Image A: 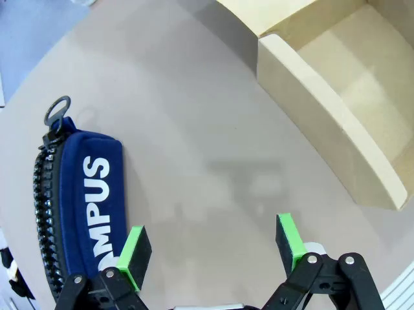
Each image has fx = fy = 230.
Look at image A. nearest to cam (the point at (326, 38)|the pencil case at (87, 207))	the pencil case at (87, 207)
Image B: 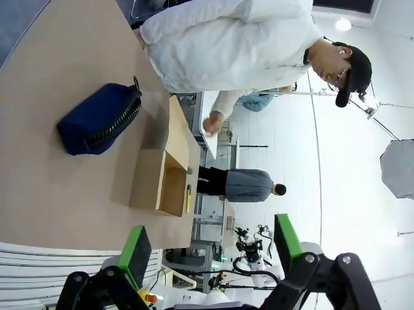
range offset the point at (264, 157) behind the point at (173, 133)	3933 millimeters
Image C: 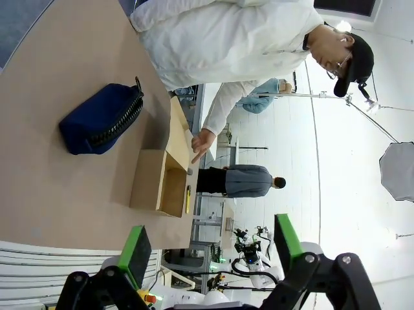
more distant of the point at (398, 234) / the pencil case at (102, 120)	the point at (398, 234)
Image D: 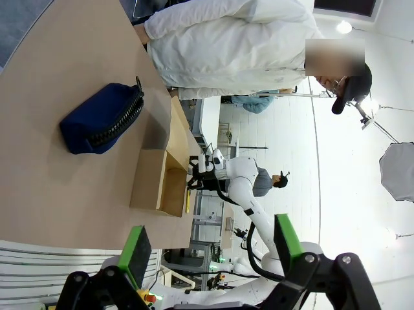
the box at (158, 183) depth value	655 millimeters
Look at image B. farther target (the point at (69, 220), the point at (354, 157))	the point at (354, 157)
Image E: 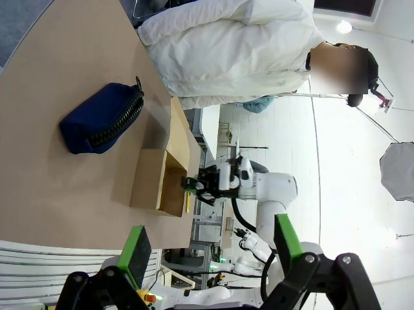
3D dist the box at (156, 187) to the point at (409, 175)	1901 millimeters
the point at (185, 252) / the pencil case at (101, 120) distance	3013 millimeters
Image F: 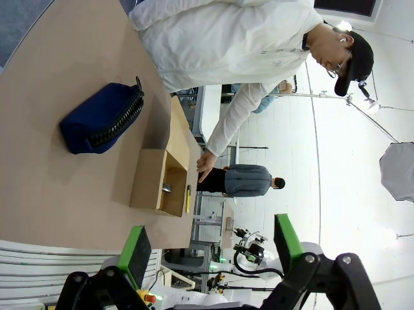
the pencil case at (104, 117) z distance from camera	415 millimeters
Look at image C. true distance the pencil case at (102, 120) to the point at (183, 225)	857 millimeters
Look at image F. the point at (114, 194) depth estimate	568 millimeters
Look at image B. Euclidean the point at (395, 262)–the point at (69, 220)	5092 millimeters
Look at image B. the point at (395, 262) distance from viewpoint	3136 millimeters
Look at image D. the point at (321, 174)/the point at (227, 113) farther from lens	the point at (227, 113)
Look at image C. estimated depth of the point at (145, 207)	639 millimeters
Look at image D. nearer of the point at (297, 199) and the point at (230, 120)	the point at (297, 199)
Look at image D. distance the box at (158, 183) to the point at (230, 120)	4689 millimeters
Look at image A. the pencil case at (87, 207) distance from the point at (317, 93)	228 millimeters
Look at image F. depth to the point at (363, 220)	3715 millimeters
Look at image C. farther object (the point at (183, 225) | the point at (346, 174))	the point at (346, 174)
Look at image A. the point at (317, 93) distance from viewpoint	163 millimeters
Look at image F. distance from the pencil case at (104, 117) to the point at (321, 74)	5606 millimeters
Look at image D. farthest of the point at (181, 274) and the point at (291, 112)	the point at (291, 112)
